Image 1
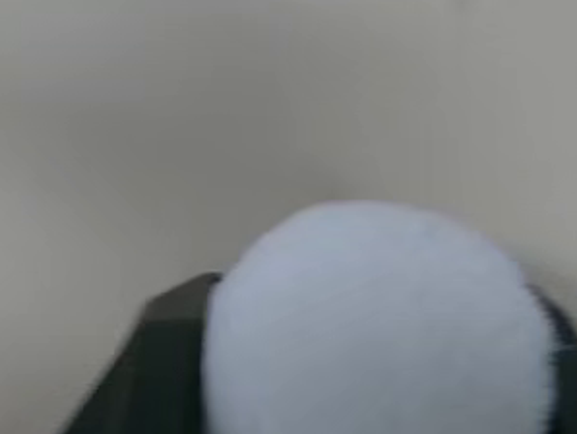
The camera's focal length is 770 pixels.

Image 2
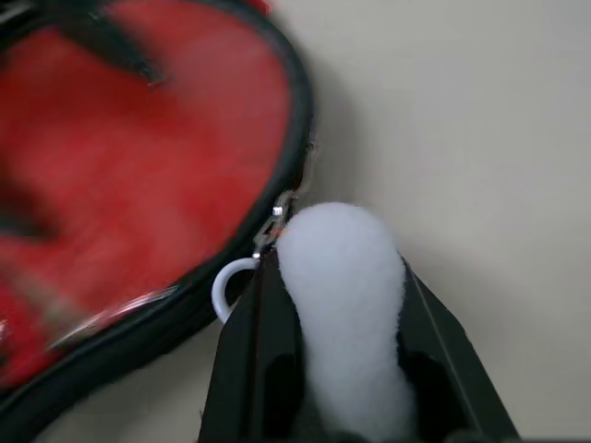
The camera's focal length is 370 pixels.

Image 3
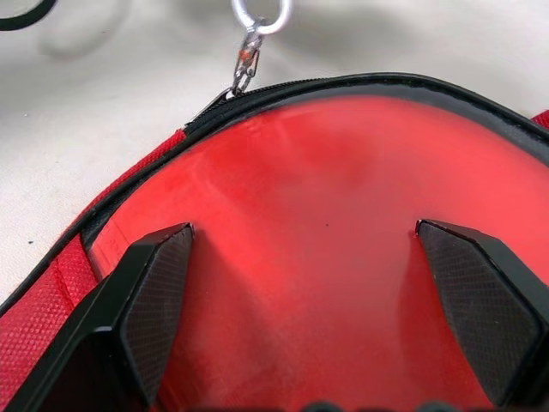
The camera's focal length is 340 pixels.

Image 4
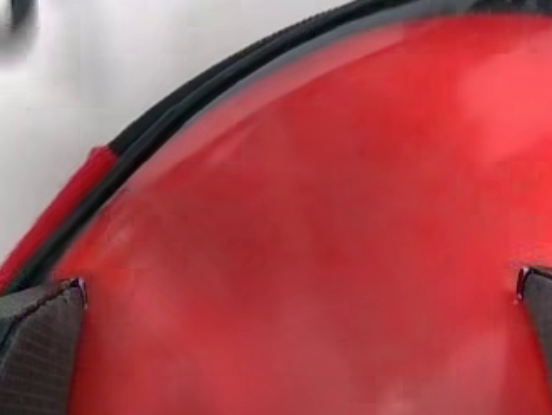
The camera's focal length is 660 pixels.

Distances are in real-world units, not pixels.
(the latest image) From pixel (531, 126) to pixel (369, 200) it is 0.034 m.
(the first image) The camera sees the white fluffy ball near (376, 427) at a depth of 0.065 m.
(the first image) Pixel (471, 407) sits 0.066 m from the camera.
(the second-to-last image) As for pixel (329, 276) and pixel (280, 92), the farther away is pixel (280, 92).
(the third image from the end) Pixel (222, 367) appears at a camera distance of 0.058 m.
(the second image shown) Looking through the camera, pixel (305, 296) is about 0.066 m away.
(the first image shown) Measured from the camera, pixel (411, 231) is 0.075 m away.
